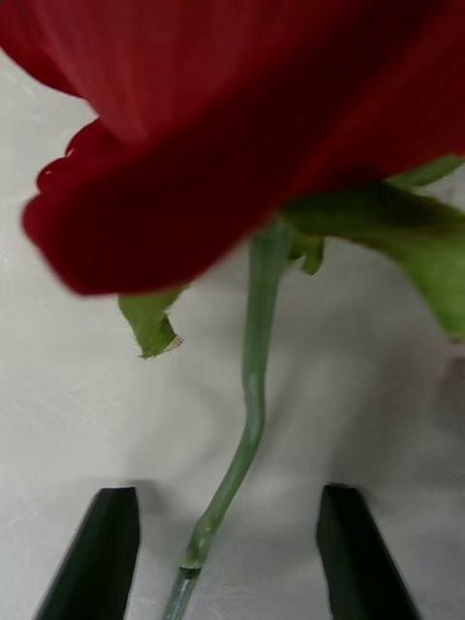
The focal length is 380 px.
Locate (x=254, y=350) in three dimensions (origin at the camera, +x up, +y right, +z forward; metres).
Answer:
(-0.010, 0.006, 0.093)

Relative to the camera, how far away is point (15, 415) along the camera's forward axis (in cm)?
10.3

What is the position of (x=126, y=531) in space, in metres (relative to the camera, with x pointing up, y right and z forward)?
(-0.054, -0.025, 0.091)

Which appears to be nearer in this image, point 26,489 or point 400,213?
point 400,213

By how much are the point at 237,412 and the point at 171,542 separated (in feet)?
0.153

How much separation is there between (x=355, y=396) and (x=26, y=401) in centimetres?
8.6

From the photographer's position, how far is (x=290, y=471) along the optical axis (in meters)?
0.099

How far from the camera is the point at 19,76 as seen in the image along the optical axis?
0.084 metres

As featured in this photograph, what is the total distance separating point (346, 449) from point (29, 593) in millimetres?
110

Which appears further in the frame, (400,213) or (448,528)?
(448,528)

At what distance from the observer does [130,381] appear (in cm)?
9.7

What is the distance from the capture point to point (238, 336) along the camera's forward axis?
9.2 centimetres

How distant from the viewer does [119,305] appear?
0.091 m

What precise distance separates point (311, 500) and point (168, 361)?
0.175 ft

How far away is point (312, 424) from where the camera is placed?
0.095 m

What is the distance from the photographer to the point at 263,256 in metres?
0.084

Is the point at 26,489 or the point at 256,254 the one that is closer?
the point at 256,254

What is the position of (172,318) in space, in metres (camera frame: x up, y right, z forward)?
(-0.002, -0.014, 0.092)

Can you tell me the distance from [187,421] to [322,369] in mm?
37

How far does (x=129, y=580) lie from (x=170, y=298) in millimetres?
70

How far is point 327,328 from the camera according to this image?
0.293ft
